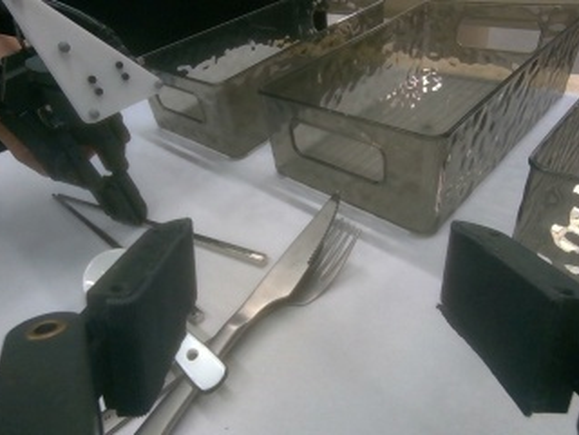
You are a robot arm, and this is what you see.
1. Is the steel knife seen at (275, 276) or the chopstick seen at (212, 245) the nearer one?
1) the steel knife
2) the chopstick
1)
2. What distance separates the surface at (207, 174) from the camera?
1) 36 cm
2) 24 cm
1)
3. Which is nearer to us in this shot, the surface at (132, 93) or the surface at (123, 357)?
1) the surface at (132, 93)
2) the surface at (123, 357)
2)
4. distance from camera to the surface at (151, 153)?
1) 41 cm
2) 179 cm
3) 20 cm
4) 86 cm
1)
5. Distance of the surface at (212, 319) from the lens?
1) 16 cm
2) 24 cm
2)
6. Is the surface at (172, 20) nearer the camera than the surface at (56, 115), or is it the reverse?
1) the surface at (172, 20)
2) the surface at (56, 115)
2)
